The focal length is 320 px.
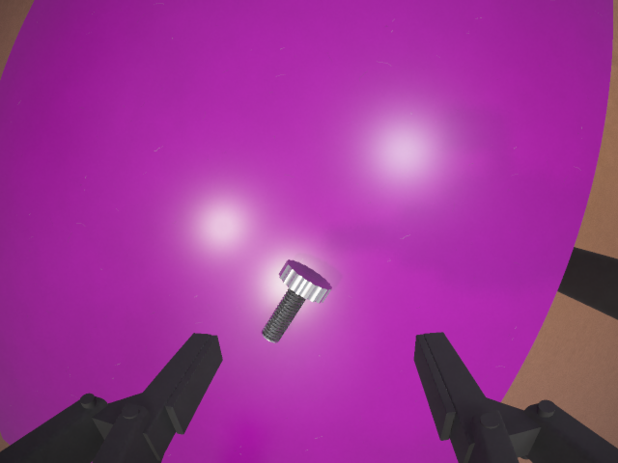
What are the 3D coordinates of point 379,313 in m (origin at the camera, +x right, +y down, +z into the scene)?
(0.057, 0.067, 0.254)

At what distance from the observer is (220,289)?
0.255 metres

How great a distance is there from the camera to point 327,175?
24.1 centimetres

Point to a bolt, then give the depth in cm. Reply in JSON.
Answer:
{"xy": [293, 302], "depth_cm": 22.8}

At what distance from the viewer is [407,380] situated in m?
0.263

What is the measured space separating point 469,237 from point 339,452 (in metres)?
0.248

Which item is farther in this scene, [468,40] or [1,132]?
[1,132]

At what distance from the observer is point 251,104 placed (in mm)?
235

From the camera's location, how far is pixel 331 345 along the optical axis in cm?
25.9

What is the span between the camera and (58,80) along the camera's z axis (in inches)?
9.20

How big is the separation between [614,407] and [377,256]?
2475mm

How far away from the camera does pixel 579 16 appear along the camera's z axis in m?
0.207

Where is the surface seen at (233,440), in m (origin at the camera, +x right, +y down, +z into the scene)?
(-0.083, 0.211, 0.277)

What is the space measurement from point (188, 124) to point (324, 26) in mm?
134

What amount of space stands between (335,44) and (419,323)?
0.240 m

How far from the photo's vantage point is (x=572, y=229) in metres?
0.240
